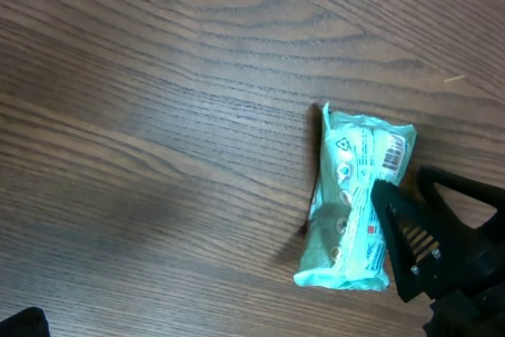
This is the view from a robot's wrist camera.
Distance from the end of the fingers to the teal packet at 367,145, please. Report lengths in cm. Just the number.
Answer: 18.5
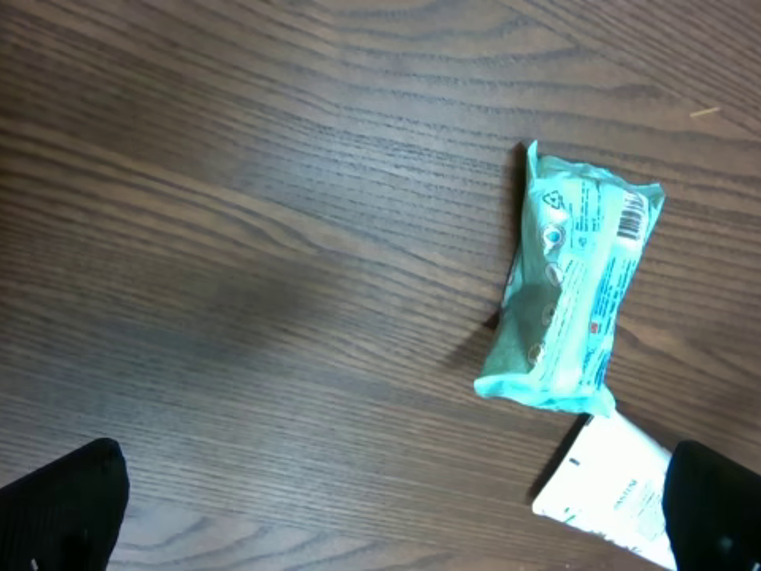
Distance from the end of the fingers to the white Pantene tube at 601,494, please. Report lengths in cm. Just the number.
Answer: 27.2
